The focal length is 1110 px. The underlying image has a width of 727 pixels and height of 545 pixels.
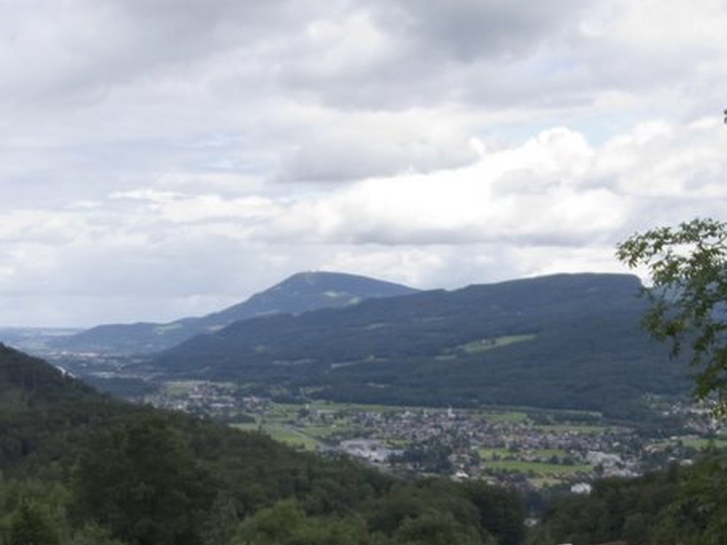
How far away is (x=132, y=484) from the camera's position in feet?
201

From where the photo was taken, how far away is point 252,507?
2955 inches

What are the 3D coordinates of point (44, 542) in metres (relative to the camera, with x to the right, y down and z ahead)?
(-11.49, 9.89, 41.37)

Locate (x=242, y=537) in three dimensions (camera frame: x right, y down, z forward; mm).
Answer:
(-6002, 13329, 55760)

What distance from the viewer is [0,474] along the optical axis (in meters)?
66.9

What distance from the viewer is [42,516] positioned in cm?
4192

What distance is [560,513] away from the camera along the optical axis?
73799 millimetres

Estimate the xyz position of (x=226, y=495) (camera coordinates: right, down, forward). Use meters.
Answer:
(-8.21, 13.61, 67.86)

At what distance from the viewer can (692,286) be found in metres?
9.22

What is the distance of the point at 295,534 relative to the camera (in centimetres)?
5320

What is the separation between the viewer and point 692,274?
9309 millimetres

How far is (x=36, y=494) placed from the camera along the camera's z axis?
57.2 meters
